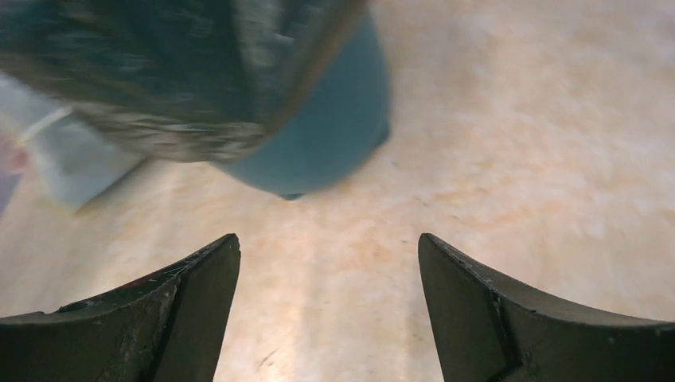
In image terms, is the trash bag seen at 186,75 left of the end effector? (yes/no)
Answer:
yes
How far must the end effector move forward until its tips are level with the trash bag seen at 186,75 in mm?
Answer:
55mm
